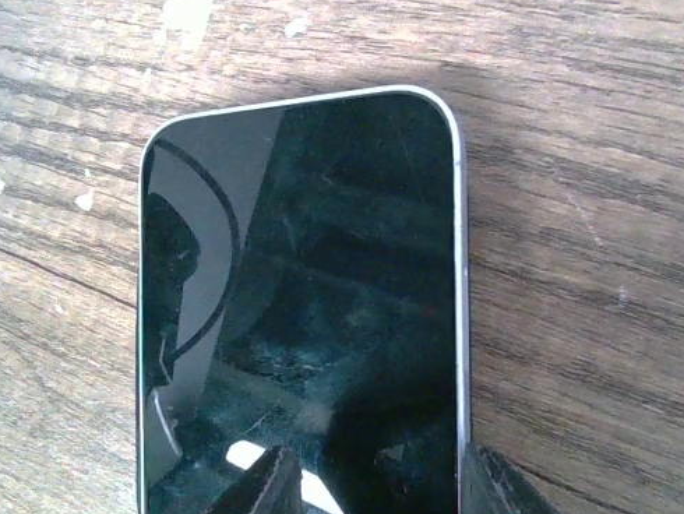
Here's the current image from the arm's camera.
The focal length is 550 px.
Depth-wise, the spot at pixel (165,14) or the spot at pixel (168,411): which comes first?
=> Looking at the spot at pixel (165,14) and the spot at pixel (168,411), what sits nearer the lens is the spot at pixel (168,411).
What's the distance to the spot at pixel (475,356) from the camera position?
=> The range from the camera to the spot at pixel (475,356) is 4.5 inches.
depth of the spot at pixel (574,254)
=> From where the picture was taken, the spot at pixel (574,254) is about 4.2 inches away.
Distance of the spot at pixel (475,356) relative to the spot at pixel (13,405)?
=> In the real scene, the spot at pixel (13,405) and the spot at pixel (475,356) are separated by 5.2 inches, point to point.
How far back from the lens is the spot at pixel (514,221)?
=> The depth of the spot at pixel (514,221) is 4.4 inches.
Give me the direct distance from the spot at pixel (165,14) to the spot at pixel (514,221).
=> The distance from the spot at pixel (165,14) to the spot at pixel (514,221) is 4.1 inches.
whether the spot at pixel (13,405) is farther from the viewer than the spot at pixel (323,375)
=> Yep.
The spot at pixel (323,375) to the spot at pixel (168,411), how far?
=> The distance from the spot at pixel (323,375) to the spot at pixel (168,411) is 1.5 inches.
